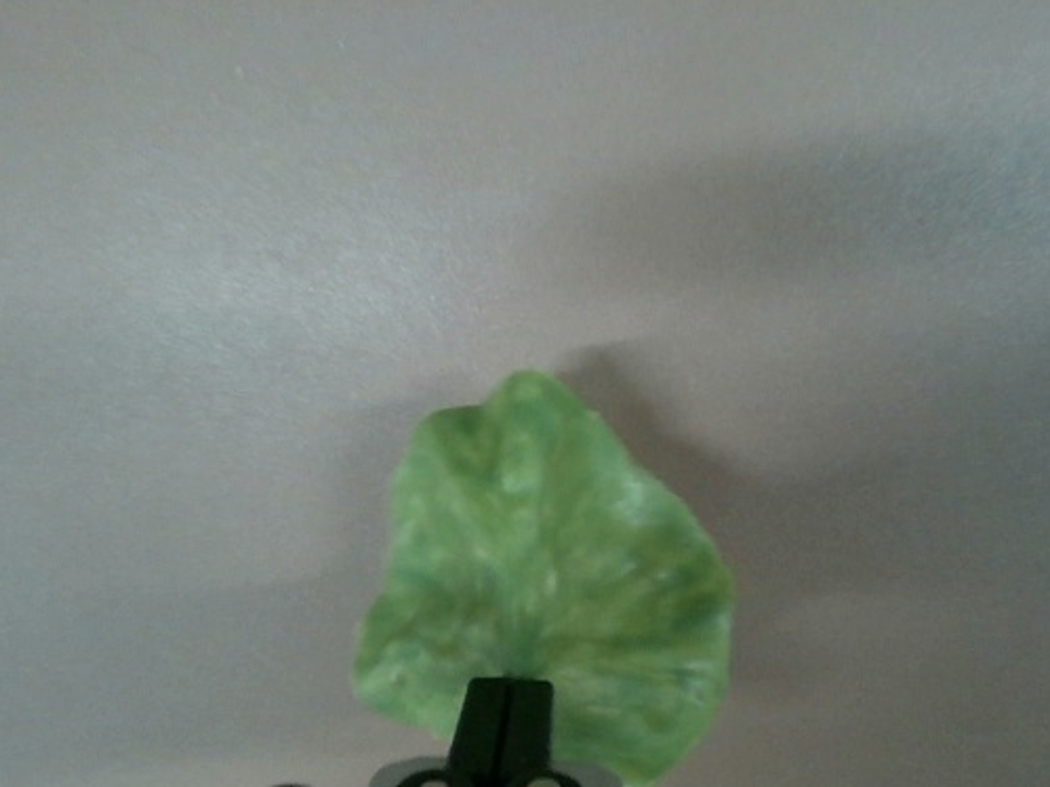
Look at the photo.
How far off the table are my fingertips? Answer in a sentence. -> The tips are 0.088 m up.
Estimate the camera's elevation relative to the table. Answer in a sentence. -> The camera is at 0.235 m.
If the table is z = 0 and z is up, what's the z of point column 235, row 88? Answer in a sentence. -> Its height is 0.000 m.
